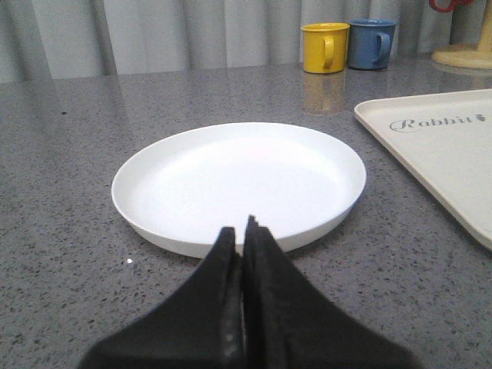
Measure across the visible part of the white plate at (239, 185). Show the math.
Physical size ≈ 17.1 cm
Opposite edges: (112, 198), (366, 179)
Size in pixels = √((366 - 112)² + (198 - 179)²) = 255 px
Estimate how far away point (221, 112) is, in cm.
47.2
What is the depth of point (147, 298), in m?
0.200
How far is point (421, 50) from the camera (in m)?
0.713
